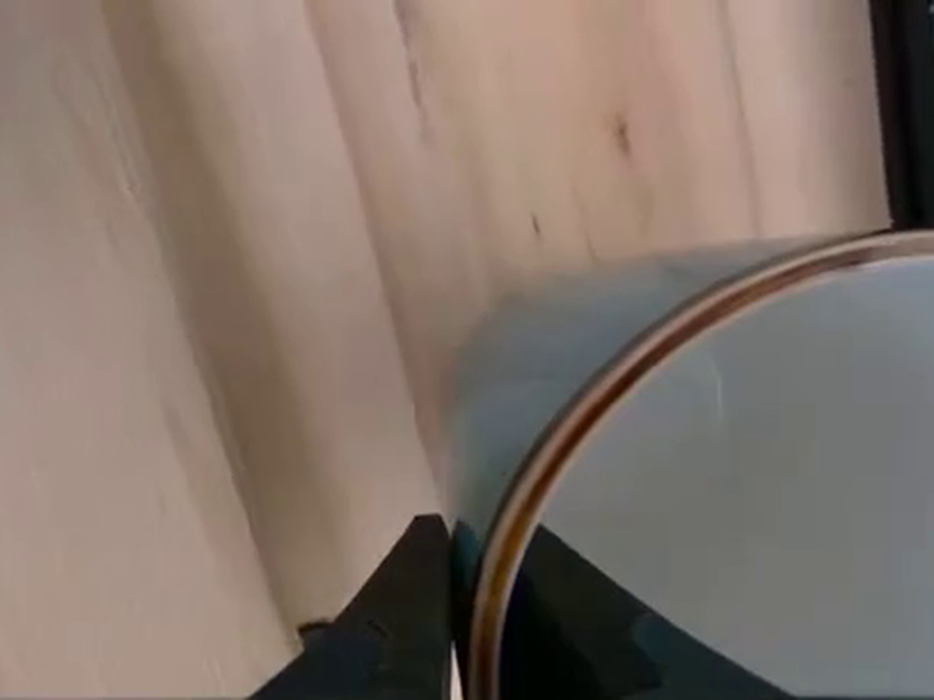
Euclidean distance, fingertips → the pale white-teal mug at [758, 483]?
Around 51 mm
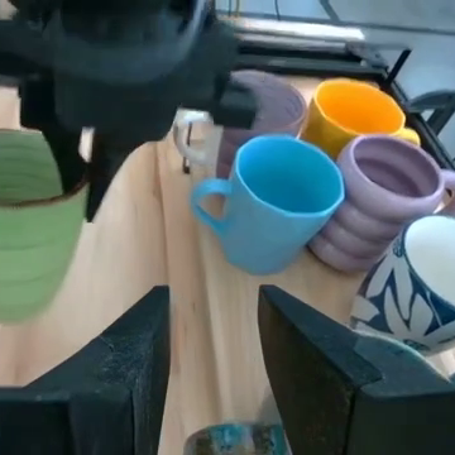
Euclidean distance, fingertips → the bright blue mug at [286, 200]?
Around 273 mm
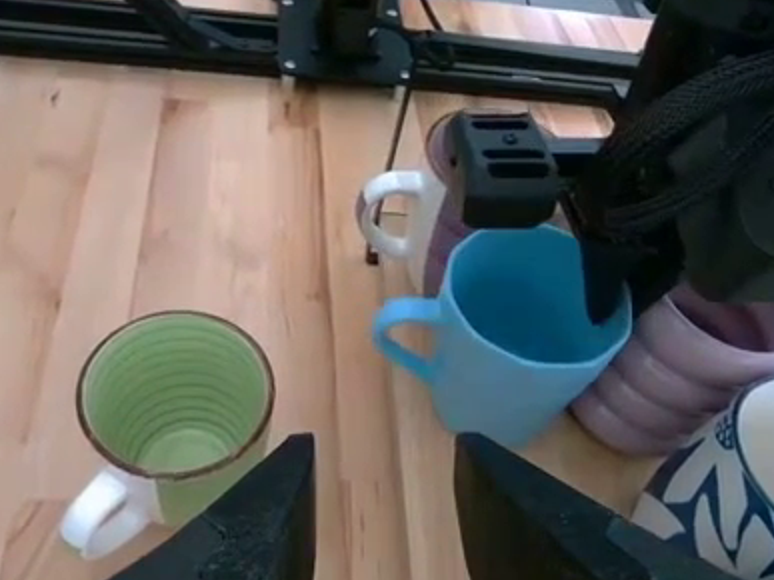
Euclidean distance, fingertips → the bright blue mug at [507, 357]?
Around 198 mm
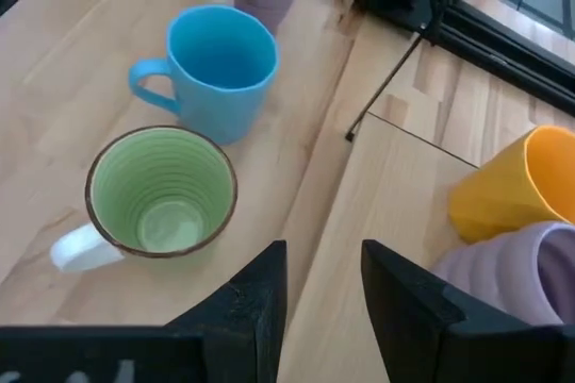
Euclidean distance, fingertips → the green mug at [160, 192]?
Around 211 mm
